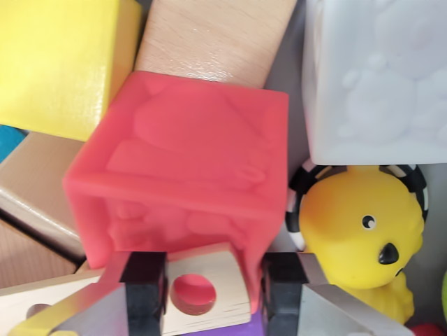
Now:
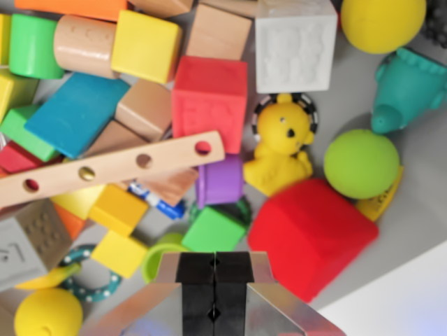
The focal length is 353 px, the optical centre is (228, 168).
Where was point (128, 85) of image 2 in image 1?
[22, 131]
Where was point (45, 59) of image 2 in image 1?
out of view
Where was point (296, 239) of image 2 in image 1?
out of view
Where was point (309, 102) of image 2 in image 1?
[412, 168]
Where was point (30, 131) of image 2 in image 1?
out of view
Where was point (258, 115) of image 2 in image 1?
[301, 193]
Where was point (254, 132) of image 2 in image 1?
[291, 228]
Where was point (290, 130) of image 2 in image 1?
[387, 246]
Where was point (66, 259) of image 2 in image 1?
out of view
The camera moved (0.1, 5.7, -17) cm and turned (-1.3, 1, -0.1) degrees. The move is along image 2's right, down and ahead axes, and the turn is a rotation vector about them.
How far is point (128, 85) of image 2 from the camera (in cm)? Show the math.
In image 1: (22, 131)
Lens distortion: small
With the camera's turn undone = (22, 131) rotated by (1.3, -1, 0.1) degrees = (13, 122)
Shift in x = 13 - 128 = -115 px
Pixels from centre = 13 - 228 = -215 px
Depth = (focal length × move right - pixels from centre × move ahead) / shift = (353 × 0.1 - (-215) × (-17)) / (-115) = (35.3 - 3655) / (-115) = -3619.7 / (-115) = 31.5 cm
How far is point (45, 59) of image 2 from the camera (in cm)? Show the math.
In image 1: out of view, so can't triangulate
Depth ≈ 27.6 cm
